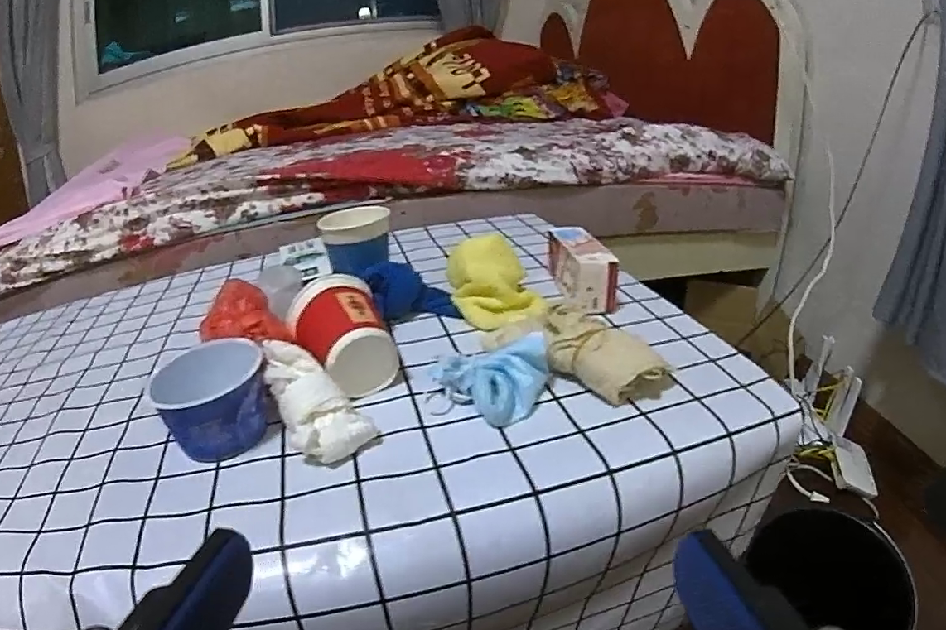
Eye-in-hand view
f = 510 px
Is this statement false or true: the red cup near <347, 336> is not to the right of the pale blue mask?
True
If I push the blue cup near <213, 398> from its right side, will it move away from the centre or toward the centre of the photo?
Away from the centre
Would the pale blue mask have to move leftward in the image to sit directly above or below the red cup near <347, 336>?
Yes
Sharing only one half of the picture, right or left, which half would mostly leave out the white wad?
Right
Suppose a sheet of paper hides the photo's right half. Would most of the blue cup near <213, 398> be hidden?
No
